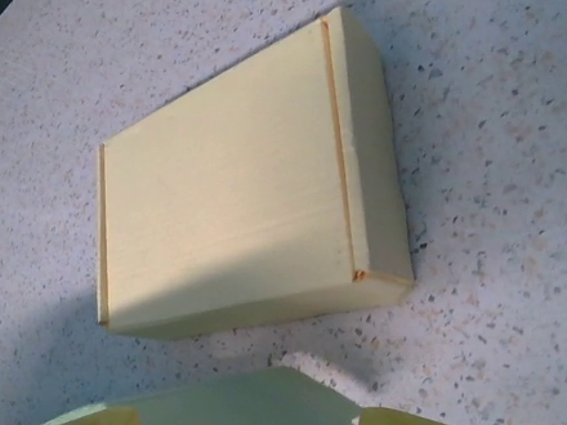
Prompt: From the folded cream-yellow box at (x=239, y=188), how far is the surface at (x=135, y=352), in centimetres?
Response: 14.1 centimetres

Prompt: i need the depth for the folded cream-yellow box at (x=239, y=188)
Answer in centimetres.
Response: 20.4 centimetres

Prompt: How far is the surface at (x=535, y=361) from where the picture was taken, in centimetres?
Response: 16.9 centimetres

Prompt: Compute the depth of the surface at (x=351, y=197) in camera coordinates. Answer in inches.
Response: 6.8 inches

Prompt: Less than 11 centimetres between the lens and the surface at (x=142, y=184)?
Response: no

